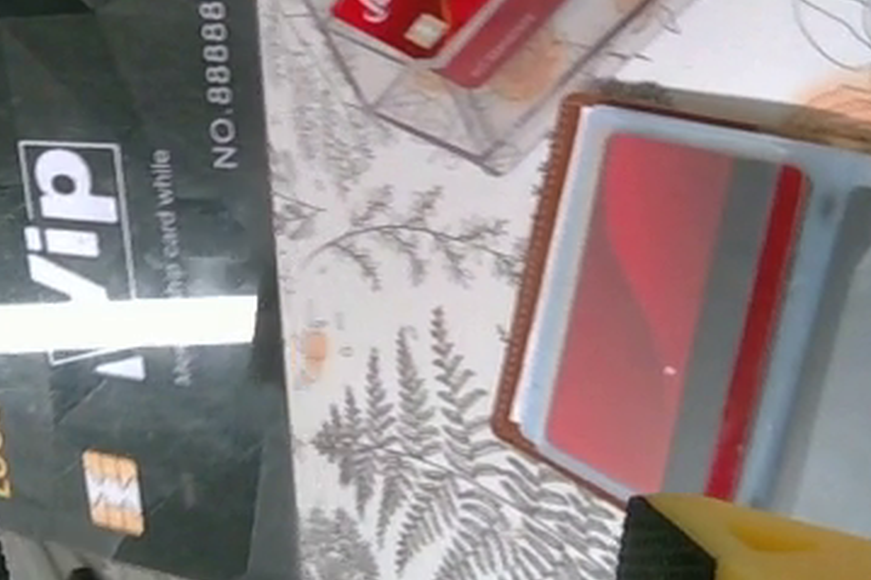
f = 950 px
**How far past the fingertips, in the pointing direction, is the black VIP card?**
About 31 millimetres

**To aim straight at the black VIP card, how far up or down in the end effector's frame should the gripper travel?**
15 millimetres up

**Do I correct left or right to get aligned with the black VIP card?**
Left

